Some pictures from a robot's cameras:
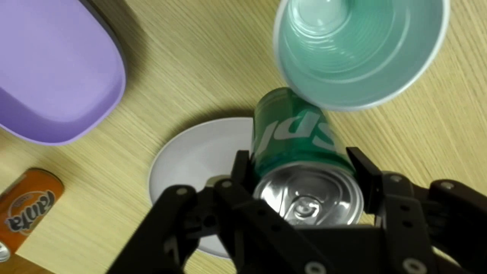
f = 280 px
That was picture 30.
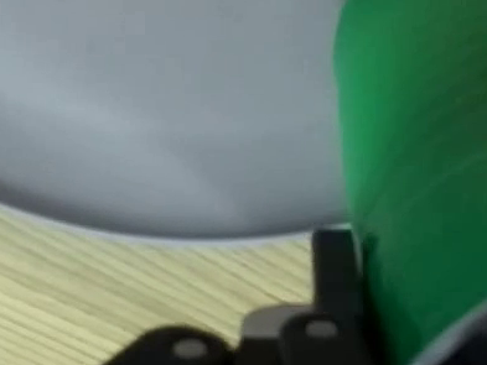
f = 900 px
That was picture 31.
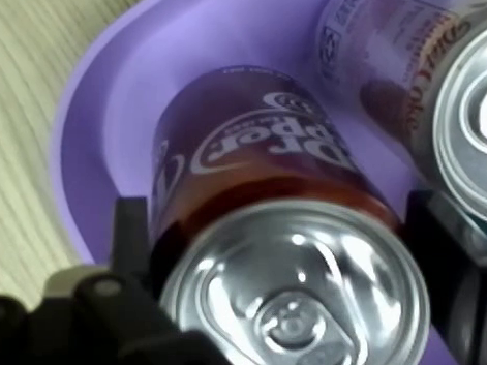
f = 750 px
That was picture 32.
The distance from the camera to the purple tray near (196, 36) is 26 centimetres.
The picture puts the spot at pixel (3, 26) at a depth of 26 centimetres.
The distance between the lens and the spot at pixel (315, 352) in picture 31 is 12 centimetres.
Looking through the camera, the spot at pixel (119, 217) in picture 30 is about 43 centimetres away.
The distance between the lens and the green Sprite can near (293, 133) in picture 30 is 15 centimetres.
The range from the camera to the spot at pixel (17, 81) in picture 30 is 31 centimetres.
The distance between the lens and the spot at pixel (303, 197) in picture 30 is 13 centimetres.
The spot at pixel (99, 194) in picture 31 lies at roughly 27 centimetres from the camera.
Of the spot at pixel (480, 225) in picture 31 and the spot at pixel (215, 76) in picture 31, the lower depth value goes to the spot at pixel (480, 225) in picture 31.
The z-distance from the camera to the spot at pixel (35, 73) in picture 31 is 25 centimetres.
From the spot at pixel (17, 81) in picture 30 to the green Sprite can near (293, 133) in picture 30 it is 33 centimetres.
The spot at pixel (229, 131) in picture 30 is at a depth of 32 centimetres.
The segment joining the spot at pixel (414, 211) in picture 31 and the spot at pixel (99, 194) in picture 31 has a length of 14 centimetres.
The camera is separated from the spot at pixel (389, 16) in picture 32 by 21 centimetres.
